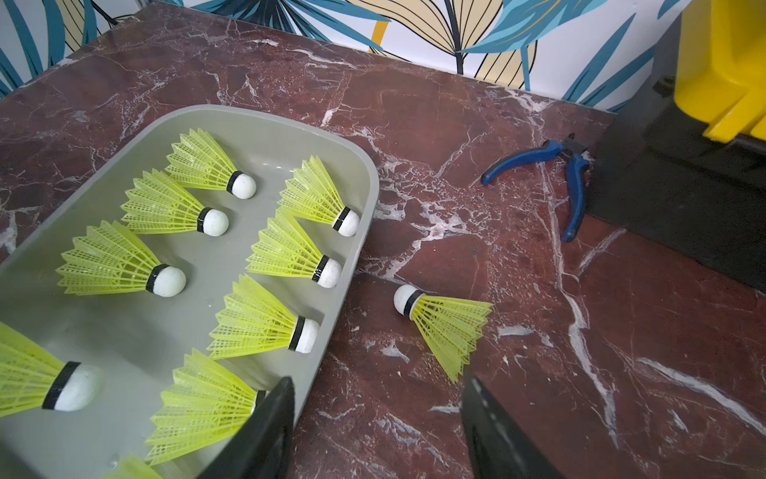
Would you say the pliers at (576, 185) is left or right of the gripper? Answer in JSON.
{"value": "right"}

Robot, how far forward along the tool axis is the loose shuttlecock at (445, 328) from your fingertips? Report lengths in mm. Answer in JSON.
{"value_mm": 97}

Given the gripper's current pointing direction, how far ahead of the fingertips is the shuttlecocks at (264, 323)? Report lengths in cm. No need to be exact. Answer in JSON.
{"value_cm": 9}

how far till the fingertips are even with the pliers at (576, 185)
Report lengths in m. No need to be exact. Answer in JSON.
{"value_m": 0.24}

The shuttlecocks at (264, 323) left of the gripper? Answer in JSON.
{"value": true}

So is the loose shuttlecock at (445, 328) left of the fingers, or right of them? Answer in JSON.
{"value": "right"}

